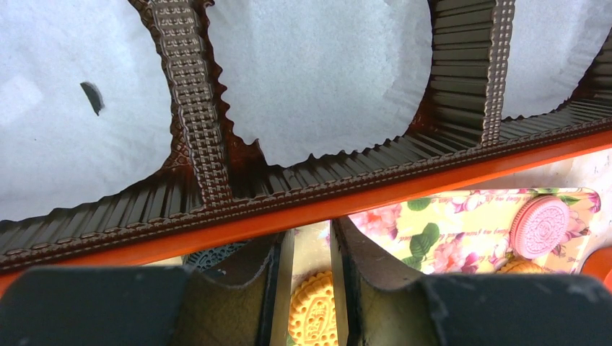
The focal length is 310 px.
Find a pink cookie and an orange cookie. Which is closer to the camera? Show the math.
Pink cookie: at (540, 223), depth ≈ 20.6 cm
Orange cookie: at (313, 331), depth ≈ 16.9 cm
Comparison: 16.9 < 20.6
Closer to the camera: orange cookie
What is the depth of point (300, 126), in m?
0.142
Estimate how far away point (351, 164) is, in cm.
11.5
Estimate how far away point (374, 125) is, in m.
0.151
